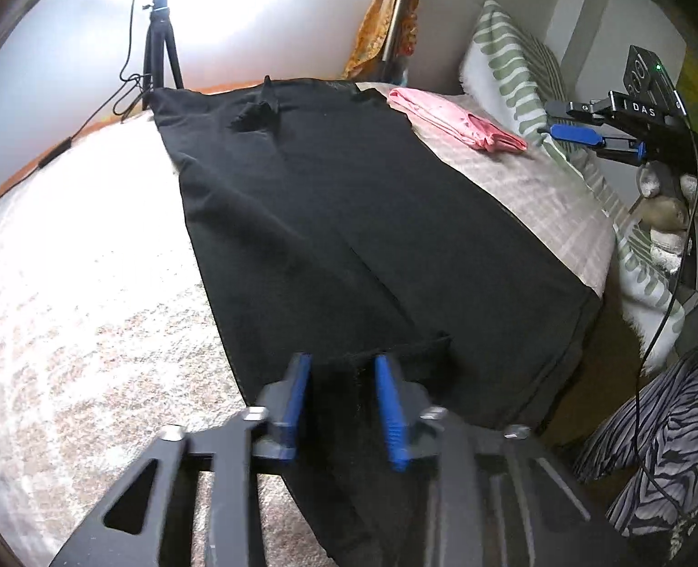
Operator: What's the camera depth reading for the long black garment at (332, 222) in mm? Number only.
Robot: 178
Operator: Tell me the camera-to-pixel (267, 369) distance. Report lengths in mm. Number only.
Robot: 117
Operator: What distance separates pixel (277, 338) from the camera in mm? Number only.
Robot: 126
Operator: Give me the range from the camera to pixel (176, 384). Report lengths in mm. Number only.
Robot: 103
